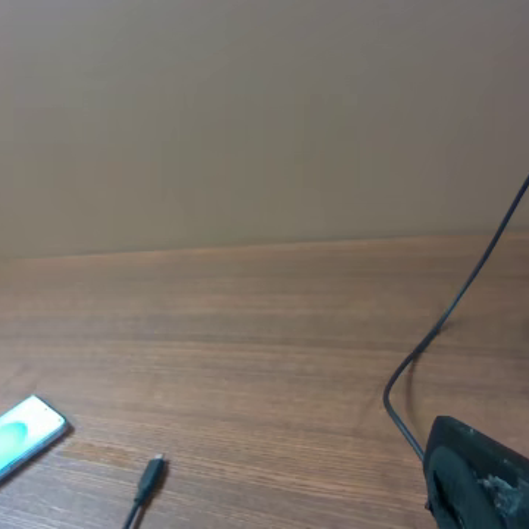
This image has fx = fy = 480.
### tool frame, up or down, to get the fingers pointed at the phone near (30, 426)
Move the gripper down.

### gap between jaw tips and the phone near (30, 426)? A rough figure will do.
36 centimeters away.

